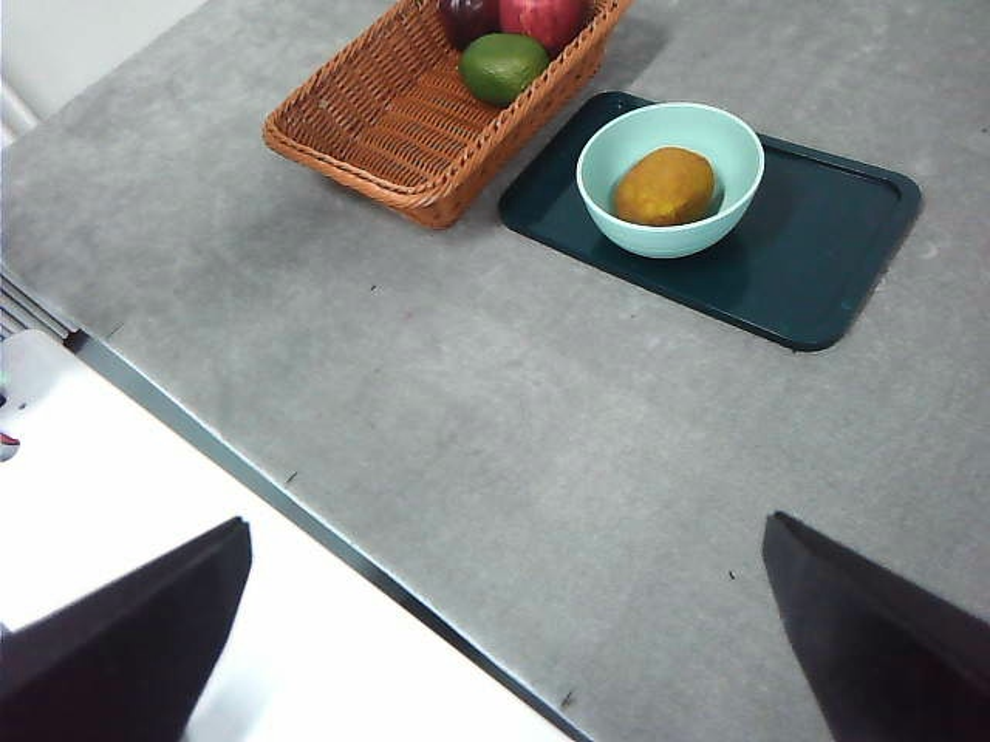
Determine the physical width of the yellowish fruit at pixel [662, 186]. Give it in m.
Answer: About 0.065 m
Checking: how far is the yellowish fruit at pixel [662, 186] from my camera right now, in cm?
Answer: About 46.0 cm
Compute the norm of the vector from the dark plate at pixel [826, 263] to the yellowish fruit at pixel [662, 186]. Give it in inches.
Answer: About 4.7 in
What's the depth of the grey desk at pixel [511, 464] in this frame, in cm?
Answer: About 42.6 cm
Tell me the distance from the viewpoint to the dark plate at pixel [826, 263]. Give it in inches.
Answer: About 18.1 in
